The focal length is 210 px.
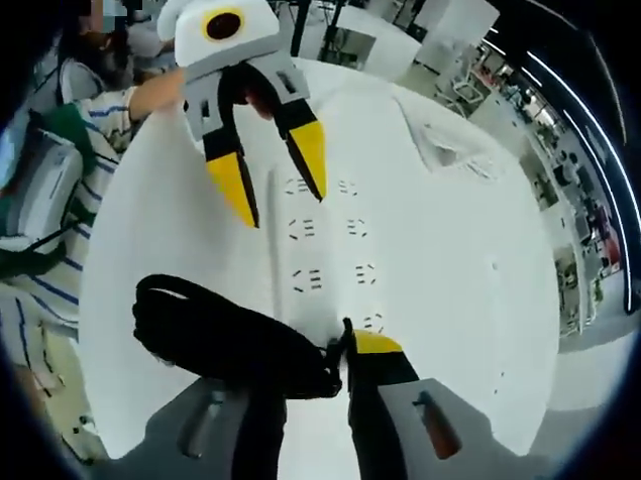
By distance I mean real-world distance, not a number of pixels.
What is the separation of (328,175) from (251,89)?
14.0 centimetres

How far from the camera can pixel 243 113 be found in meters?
0.27

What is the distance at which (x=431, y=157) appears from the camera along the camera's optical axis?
0.33 metres

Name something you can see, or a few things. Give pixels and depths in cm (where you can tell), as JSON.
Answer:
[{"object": "striped sleeve", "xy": [58, 291]}, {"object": "coil", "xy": [221, 336]}, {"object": "white desk", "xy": [461, 302], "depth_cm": 24.3}, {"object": "white power strip", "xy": [330, 250], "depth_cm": 22.2}]

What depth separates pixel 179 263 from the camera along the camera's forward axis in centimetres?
17.8

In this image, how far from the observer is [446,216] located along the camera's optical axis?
0.29m

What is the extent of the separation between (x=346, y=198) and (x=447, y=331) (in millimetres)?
216

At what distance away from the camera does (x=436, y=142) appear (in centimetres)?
31.0

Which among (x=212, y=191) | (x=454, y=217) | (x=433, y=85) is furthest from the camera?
(x=433, y=85)

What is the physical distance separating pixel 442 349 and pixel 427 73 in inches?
176.80

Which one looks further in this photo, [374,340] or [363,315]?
[363,315]

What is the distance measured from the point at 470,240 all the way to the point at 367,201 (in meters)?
0.20

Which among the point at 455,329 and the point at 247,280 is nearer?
the point at 247,280

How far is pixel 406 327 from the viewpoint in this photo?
212mm

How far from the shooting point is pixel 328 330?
7.58 inches

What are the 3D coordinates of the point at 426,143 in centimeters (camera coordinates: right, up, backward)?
(19.8, 18.0, -33.6)

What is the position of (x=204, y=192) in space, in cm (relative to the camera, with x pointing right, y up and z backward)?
(-13.0, 5.4, -21.0)

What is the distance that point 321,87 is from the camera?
0.34 meters
